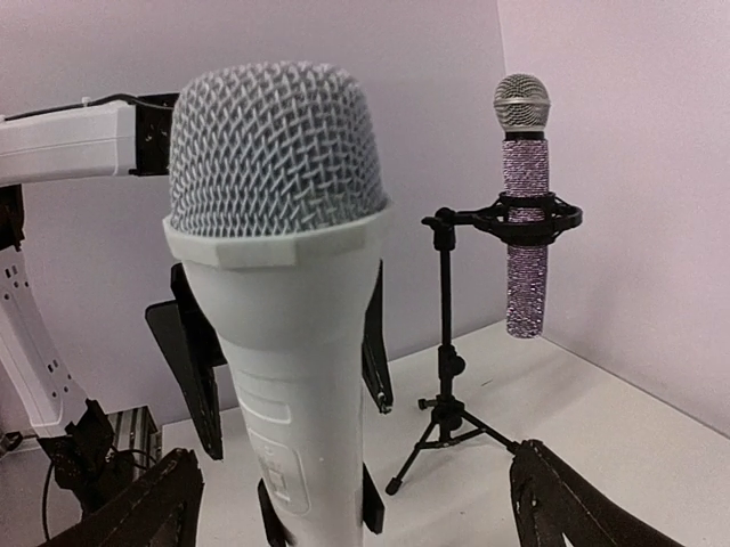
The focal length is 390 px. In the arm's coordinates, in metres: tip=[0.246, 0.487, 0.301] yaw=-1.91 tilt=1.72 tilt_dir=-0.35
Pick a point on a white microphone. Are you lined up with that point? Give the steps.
White microphone: pixel (277, 222)
Where the gripper would land, going straight down: (354, 474)
Error right in the picture ~ -0.008 m
Error up in the picture ~ -0.003 m
Picture right, in the arm's axes = (cos(yaw), sin(yaw)) = (cos(-1.91), sin(-1.91)) = (-0.333, -0.943)
Picture up, in the arm's axes = (-sin(yaw), cos(yaw)) = (0.943, -0.333)
Move = error right * picture right + error up * picture up = -0.008 * (-0.333, -0.943) + (-0.003) * (0.943, -0.333) = (0.000, 0.009) m
Goal = tip + move = (0.246, 0.487) + (0.000, 0.009) = (0.246, 0.496) m
Length of the move = sqrt(0.000**2 + 0.009**2) = 0.009 m
Lined up (within 0.02 m)? 0.009 < 0.02, so yes
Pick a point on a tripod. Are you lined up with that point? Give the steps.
Tripod: pixel (449, 413)
Where the gripper would land, going straight down: (354, 474)
Error right in the picture ~ 0.092 m
Error up in the picture ~ 0.293 m
Picture right, in the arm's axes = (cos(yaw), sin(yaw)) = (cos(-1.91), sin(-1.91)) = (-0.333, -0.943)
Picture up, in the arm's axes = (-sin(yaw), cos(yaw)) = (0.943, -0.333)
Move = error right * picture right + error up * picture up = 0.092 * (-0.333, -0.943) + 0.293 * (0.943, -0.333) = (0.246, -0.184) m
Goal = tip + move = (0.246, 0.487) + (0.246, -0.184) = (0.492, 0.303) m
Length of the move = sqrt(0.246**2 + (-0.184)**2) = 0.307 m
Lined up (within 0.02 m)? 0.307 >= 0.02, so no
